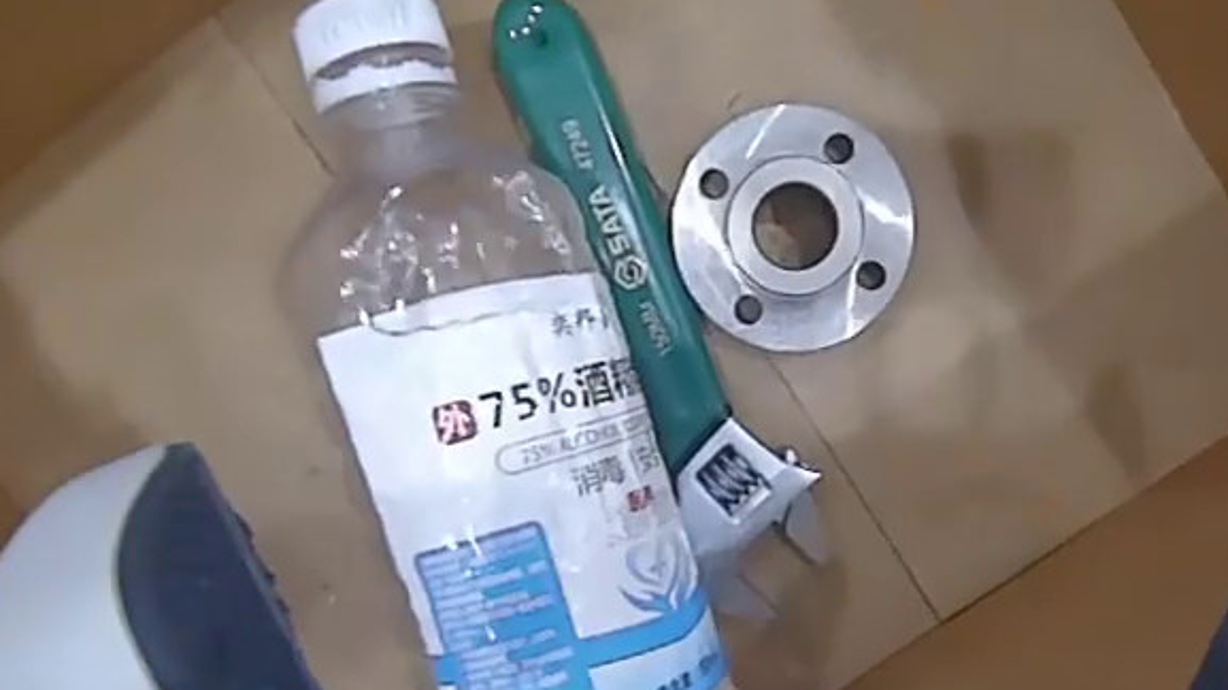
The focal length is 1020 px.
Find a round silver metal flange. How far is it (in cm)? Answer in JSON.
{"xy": [797, 211], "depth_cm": 25.0}
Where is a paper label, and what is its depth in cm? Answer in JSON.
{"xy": [522, 610], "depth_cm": 20.4}
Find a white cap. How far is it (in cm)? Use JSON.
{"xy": [390, 15], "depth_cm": 20.7}
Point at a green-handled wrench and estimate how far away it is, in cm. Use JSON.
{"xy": [741, 484], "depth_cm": 25.6}
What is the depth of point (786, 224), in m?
0.25
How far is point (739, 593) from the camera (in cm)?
26.7
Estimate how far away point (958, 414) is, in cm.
26.4
